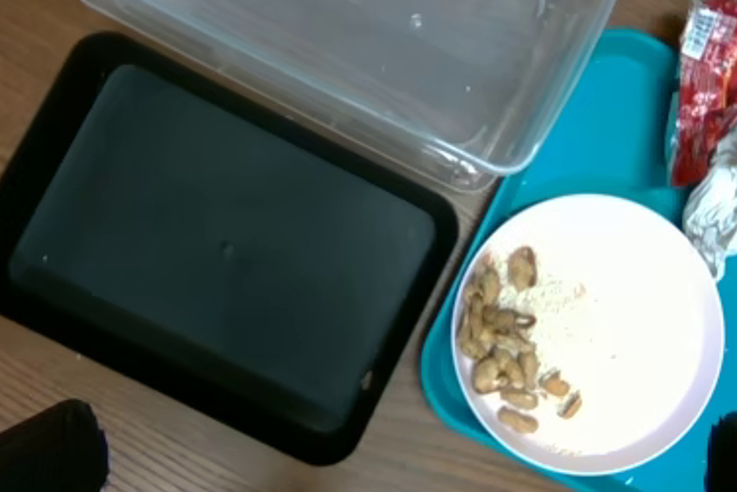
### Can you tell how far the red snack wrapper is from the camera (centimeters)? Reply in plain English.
The range from the camera to the red snack wrapper is 42.4 centimeters.

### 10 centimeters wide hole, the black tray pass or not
no

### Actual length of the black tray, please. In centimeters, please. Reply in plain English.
At its longest, the black tray measures roughly 28.2 centimeters.

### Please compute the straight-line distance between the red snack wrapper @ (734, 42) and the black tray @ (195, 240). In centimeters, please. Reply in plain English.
A string stretched from the red snack wrapper @ (734, 42) to the black tray @ (195, 240) would measure 38.6 centimeters.

